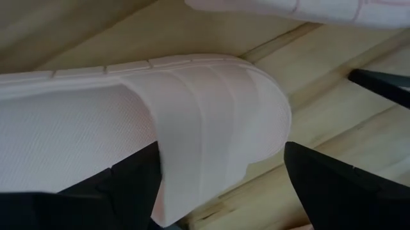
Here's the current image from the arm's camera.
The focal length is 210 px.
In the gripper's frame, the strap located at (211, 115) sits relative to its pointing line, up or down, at 0.7 inches up.
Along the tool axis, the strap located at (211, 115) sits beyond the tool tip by 0.4 inches.
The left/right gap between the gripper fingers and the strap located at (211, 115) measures 0.3 inches left.
